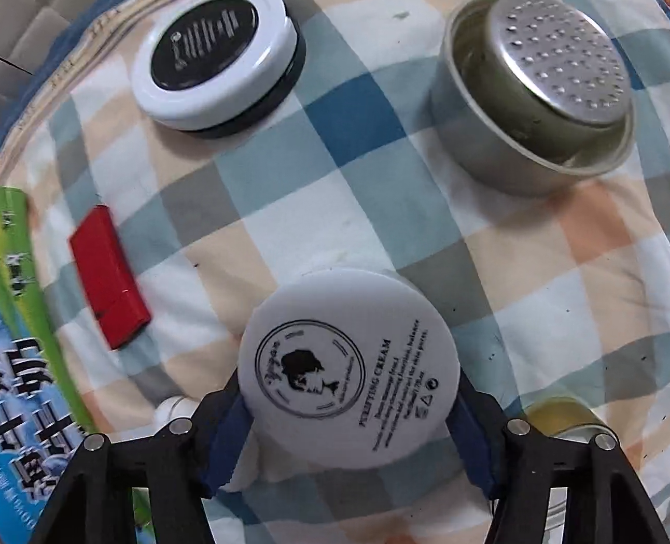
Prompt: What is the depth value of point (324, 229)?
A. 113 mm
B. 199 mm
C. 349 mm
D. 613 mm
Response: A

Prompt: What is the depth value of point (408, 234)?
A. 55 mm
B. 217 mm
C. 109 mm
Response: C

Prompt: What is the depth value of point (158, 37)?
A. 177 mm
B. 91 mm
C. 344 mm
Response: B

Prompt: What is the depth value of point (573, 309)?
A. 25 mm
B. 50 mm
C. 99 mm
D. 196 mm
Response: C

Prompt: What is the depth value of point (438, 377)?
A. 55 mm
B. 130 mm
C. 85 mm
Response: C

